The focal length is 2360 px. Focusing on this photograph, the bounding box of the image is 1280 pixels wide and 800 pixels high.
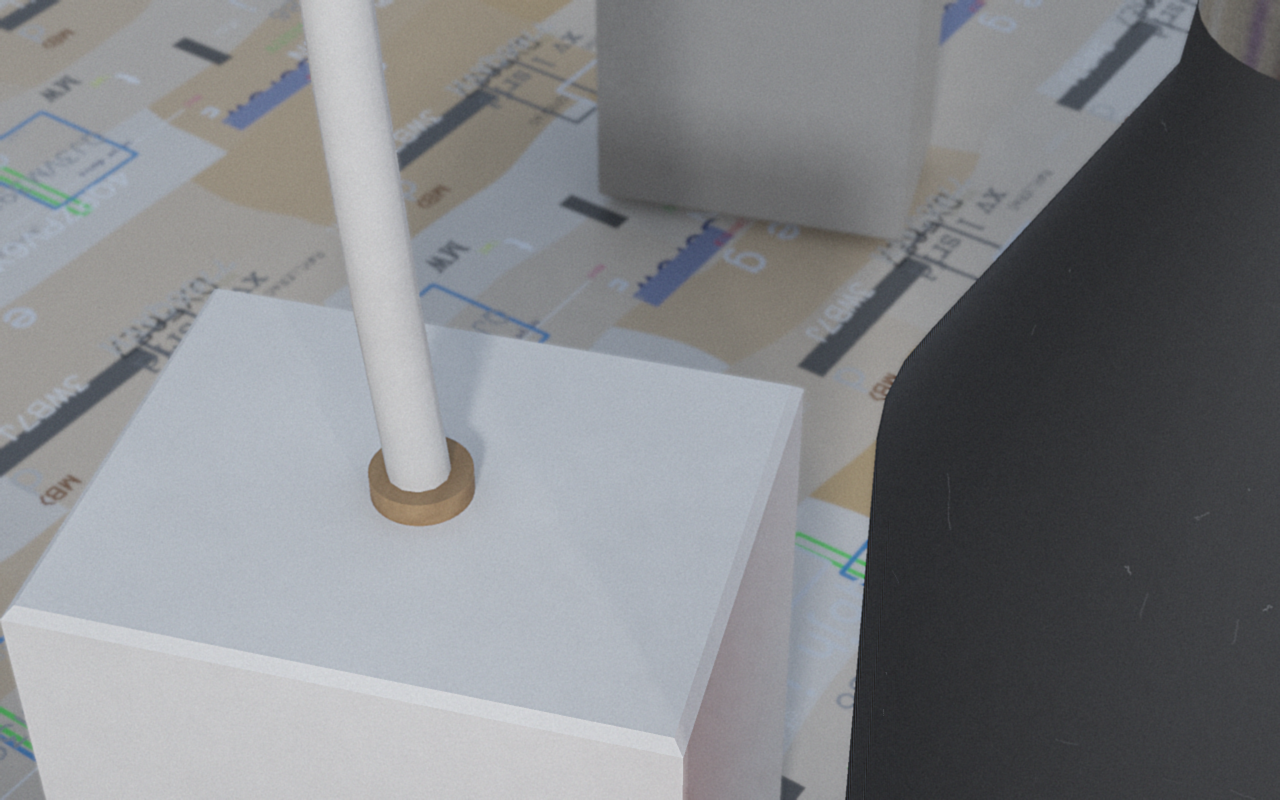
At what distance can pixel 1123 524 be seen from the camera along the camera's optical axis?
0.25 m

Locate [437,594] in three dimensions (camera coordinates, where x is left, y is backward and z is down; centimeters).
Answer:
(3.4, -39.8, 3.3)

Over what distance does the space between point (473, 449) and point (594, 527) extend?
30 mm

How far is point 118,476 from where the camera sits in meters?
0.42

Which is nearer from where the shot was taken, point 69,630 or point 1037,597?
point 1037,597

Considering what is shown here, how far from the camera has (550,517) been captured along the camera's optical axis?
41.2 cm

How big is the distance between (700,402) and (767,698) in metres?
0.07

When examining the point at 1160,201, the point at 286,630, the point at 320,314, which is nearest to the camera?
the point at 1160,201

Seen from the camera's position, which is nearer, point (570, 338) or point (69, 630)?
point (69, 630)

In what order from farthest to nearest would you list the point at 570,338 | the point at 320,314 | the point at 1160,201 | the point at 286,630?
the point at 570,338, the point at 320,314, the point at 286,630, the point at 1160,201

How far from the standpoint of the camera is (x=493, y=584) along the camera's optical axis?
40.0 centimetres

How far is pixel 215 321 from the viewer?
453 millimetres

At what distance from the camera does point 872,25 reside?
2.145 feet

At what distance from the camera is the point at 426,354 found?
1.288ft

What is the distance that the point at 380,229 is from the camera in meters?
0.37

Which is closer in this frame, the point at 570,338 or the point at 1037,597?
the point at 1037,597

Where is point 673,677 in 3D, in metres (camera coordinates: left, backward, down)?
(-0.005, -0.384, 0.045)

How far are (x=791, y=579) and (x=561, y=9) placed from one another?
1.237ft

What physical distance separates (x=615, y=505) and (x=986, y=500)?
0.16m

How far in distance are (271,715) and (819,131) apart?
335 mm

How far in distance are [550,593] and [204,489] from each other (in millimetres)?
67

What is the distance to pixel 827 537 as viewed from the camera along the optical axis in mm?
610

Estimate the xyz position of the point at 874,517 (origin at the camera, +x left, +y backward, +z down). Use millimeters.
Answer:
(-28, -285, 14)
